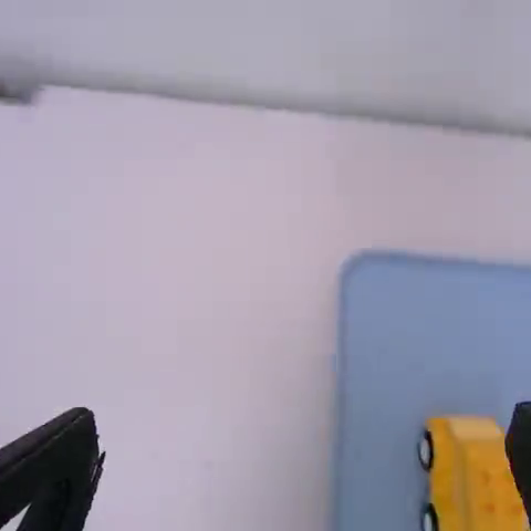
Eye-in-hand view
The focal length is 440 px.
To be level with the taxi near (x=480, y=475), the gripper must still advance 11.6 cm.
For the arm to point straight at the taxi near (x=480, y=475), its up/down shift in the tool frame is 15.9 cm down.
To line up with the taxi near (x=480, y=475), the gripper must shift right.
